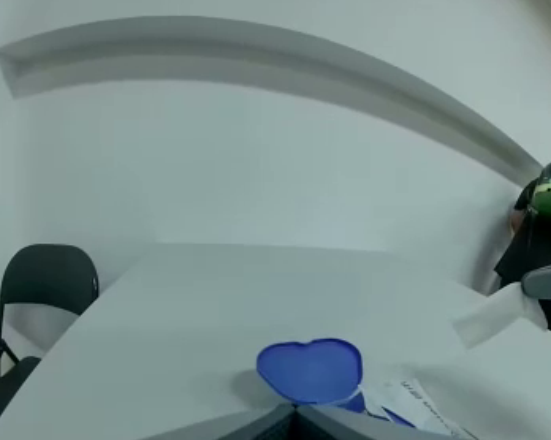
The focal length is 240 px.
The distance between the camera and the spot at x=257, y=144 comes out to 865 mm.
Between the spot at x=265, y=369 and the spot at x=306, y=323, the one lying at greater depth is the spot at x=306, y=323.
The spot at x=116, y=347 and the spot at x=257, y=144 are 759 mm apart.
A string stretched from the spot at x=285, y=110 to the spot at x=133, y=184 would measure 580 mm.
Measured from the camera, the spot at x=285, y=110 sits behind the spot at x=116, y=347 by 623 mm.
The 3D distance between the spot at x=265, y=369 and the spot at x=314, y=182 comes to 806 mm.
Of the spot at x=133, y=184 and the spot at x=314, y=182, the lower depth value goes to the spot at x=133, y=184.
